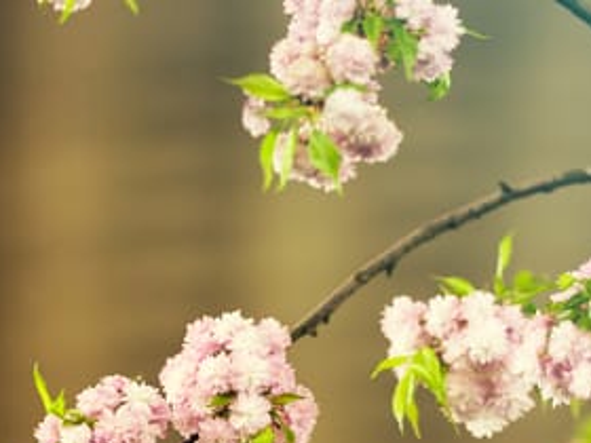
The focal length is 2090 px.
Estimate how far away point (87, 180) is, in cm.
106.9
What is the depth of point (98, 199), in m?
1.073
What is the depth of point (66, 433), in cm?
84.3
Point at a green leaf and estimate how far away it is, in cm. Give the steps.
Position in the image: (262, 87)
Edges: (226, 79), (290, 95)
Apparent size = √((290 - 226)² + (95 - 79)²) = 66 px
Actual size ≈ 2.7 cm
Depth = focal length · actual size / apparent size = 2090 · 2.7 / 66 = 85.5 cm
